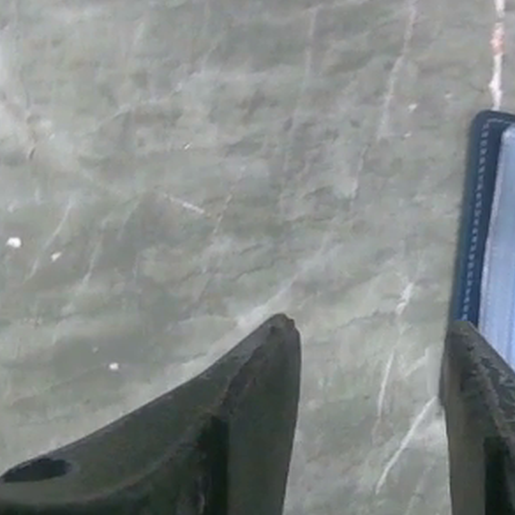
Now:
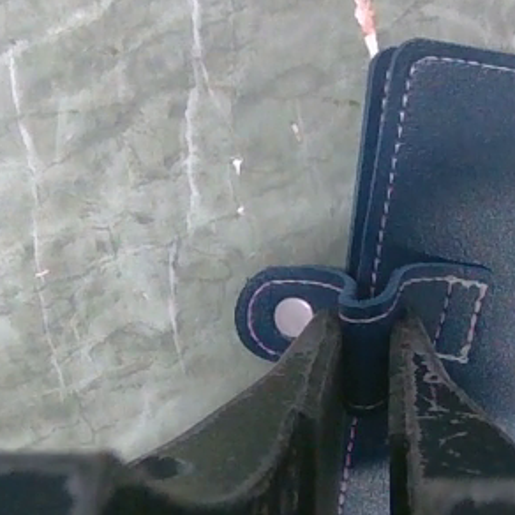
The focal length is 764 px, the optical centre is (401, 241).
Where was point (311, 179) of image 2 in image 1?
[448, 128]
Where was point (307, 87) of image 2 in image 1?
[459, 74]
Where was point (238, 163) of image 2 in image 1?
[413, 106]
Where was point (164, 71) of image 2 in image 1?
[388, 42]
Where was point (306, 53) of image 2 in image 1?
[462, 55]
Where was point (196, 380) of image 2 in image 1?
[355, 235]
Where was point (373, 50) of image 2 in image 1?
[497, 63]
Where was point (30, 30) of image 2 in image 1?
out of view
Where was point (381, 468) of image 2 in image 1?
on the gripper
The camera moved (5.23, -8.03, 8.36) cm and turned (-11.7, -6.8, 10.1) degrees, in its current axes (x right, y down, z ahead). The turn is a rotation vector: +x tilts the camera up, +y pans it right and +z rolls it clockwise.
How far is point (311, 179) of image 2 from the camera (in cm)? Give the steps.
Match in image 1: (448, 128)
Lens distortion: small
Without the rotation = (448, 128) rotated by (11.7, 6.8, -10.1) degrees = (509, -56)
Parallax in y = -56 - 179 = -235 px
Pixels from centre = -56 - 241 = -297 px
Depth = (focal length × move down - pixels from centre × move ahead) / parallax = (764 × (-8.03) - (-297) × 8.36) / (-235) = (-6134.92 - (-2482.92)) / (-235) = -3652 / (-235) = 15.5 cm
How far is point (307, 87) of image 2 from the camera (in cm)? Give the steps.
Match in image 1: (459, 74)
Lens distortion: small
Without the rotation = (459, 74) rotated by (11.7, 6.8, -10.1) degrees = (511, -120)
Parallax in y = -120 - 87 = -207 px
Pixels from centre = -120 - 241 = -361 px
Depth = (focal length × move down - pixels from centre × move ahead) / parallax = (764 × (-8.03) - (-361) × 8.36) / (-207) = (-6134.92 - (-3017.96)) / (-207) = -3116.96 / (-207) = 15.1 cm
